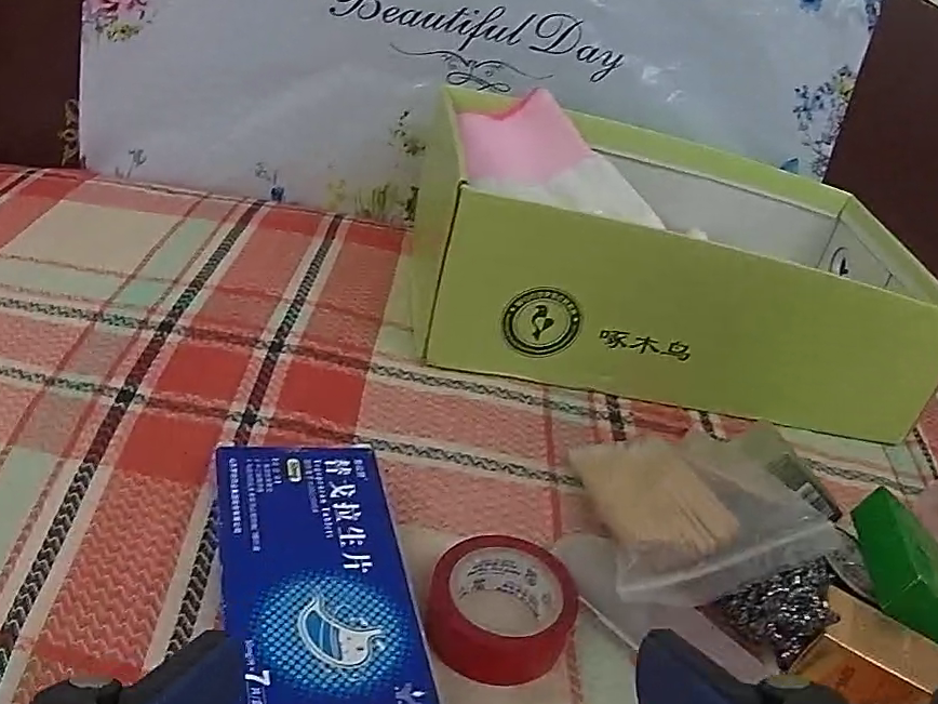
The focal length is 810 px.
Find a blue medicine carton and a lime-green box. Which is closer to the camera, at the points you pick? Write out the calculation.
Blue medicine carton: pixel (313, 575), depth ≈ 23.2 cm
Lime-green box: pixel (800, 317), depth ≈ 34.4 cm
Depths: 23.2 < 34.4
Closer: blue medicine carton
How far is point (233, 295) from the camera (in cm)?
37.0
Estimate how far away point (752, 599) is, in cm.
25.4
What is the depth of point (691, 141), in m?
0.46
